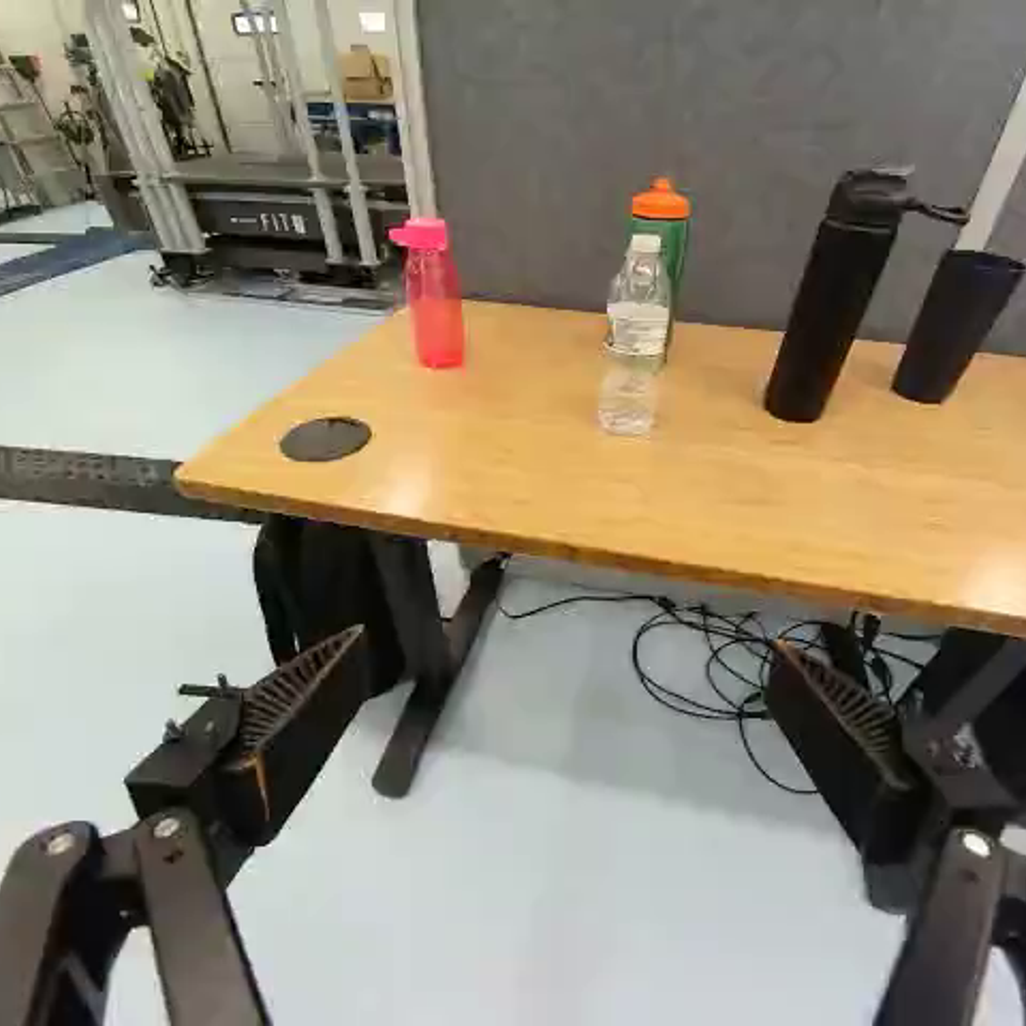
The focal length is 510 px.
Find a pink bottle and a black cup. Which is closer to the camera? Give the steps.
Pink bottle: at (430, 272), depth ≈ 63.4 cm
Black cup: at (971, 287), depth ≈ 57.6 cm
Comparison: 57.6 < 63.4
Closer: black cup
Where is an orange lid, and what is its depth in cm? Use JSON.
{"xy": [663, 204], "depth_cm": 59.6}
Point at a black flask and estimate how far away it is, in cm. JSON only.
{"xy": [868, 204], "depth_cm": 48.0}
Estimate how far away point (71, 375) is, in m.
2.29
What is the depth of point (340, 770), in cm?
98.2
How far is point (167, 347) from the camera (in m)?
2.53
